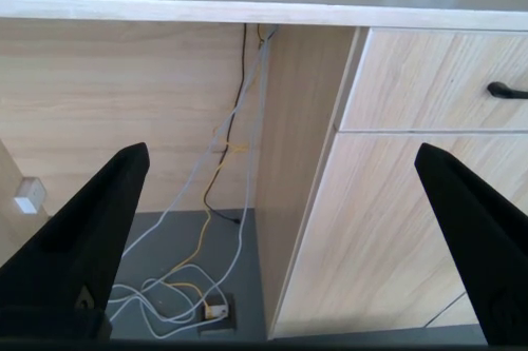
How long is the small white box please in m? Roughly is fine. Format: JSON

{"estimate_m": 0.11}

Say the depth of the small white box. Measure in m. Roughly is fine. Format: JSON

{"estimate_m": 1.05}

